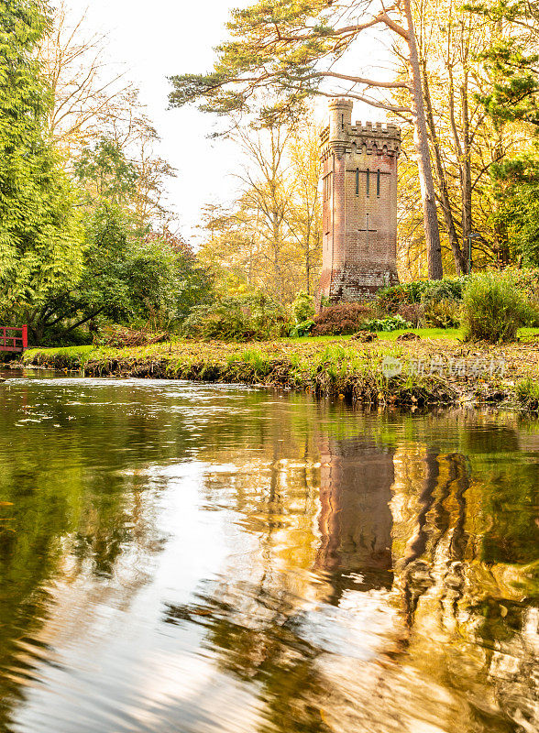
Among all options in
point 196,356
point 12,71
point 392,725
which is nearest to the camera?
point 392,725

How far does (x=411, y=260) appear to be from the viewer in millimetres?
38969

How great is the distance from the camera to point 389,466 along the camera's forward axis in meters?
4.44

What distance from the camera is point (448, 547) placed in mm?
2580

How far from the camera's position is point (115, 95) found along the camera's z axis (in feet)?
104

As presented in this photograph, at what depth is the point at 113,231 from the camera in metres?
28.9

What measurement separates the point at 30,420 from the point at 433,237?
20990mm

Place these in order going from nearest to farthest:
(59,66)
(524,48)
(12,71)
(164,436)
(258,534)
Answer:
1. (258,534)
2. (164,436)
3. (524,48)
4. (12,71)
5. (59,66)

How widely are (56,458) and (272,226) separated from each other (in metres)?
33.5

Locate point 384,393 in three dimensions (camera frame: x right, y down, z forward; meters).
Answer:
(1.76, 0.41, 9.65)

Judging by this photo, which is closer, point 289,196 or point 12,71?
point 12,71

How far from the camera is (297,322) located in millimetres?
22922

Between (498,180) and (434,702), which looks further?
(498,180)

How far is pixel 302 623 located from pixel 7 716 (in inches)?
32.7

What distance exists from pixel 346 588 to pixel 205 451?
3.08 meters

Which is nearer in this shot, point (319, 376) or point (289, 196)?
point (319, 376)

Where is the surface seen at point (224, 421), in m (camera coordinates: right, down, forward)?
(-0.51, 0.61, 7.12)

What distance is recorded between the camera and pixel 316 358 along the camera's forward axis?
11.9 metres

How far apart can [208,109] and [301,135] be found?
1310cm

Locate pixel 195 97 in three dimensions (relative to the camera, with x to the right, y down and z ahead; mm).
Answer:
(-2658, -9690, 22750)

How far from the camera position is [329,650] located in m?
1.70

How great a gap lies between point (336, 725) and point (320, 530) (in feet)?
4.78

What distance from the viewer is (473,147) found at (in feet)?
103
